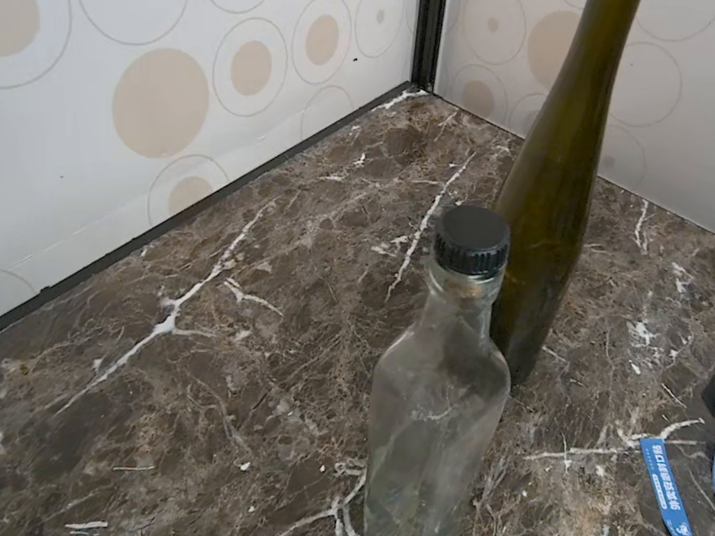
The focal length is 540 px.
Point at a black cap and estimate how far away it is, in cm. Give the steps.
Pixel: (470, 231)
Edge pixels: (436, 233), (509, 246)
Size in pixels = sqrt((509 - 436)**2 + (246 - 233)**2) = 74 px
Real size ~ 2.7 cm
Depth = focal length * real size / size in pixels = 540 * 2.7 / 74 = 19.7 cm
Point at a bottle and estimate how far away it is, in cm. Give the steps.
Pixel: (443, 376)
Edge pixels: (375, 369), (500, 412)
Size in pixels = sqrt((500 - 375)**2 + (412 - 369)**2) = 132 px
Real size ~ 6.2 cm
Depth = focal length * real size / size in pixels = 540 * 6.2 / 132 = 25.4 cm
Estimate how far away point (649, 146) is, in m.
0.740
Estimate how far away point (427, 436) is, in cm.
25.2
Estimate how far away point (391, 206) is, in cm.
62.7
